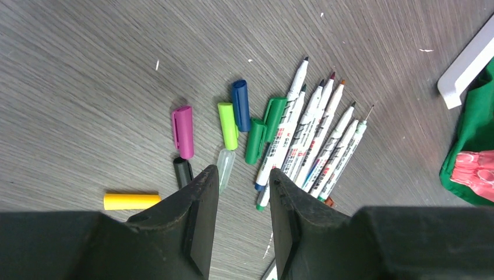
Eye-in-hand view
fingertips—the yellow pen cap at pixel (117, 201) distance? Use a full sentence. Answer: The yellow pen cap at pixel (117, 201) lies roughly 107 mm from the fingertips.
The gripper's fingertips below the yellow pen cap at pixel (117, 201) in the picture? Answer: No.
